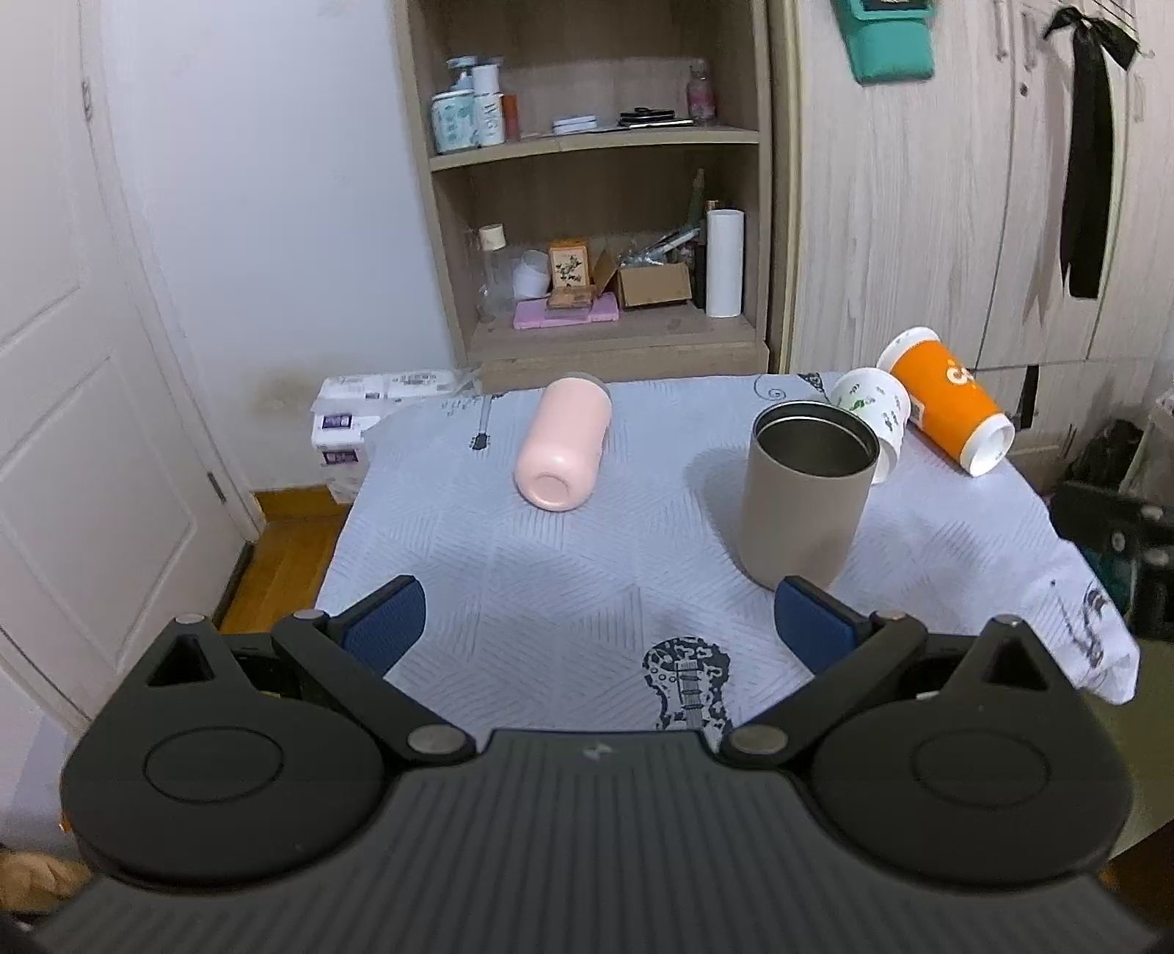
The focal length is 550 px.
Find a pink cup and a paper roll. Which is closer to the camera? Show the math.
Pink cup: at (560, 455), depth ~ 37.2 cm
Paper roll: at (723, 223), depth ~ 76.3 cm
Depths: 37.2 < 76.3
Closer: pink cup
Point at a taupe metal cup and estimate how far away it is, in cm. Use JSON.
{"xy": [813, 455], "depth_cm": 31.7}
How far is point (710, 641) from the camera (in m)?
0.30
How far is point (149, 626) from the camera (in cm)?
89.2
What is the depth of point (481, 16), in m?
0.70
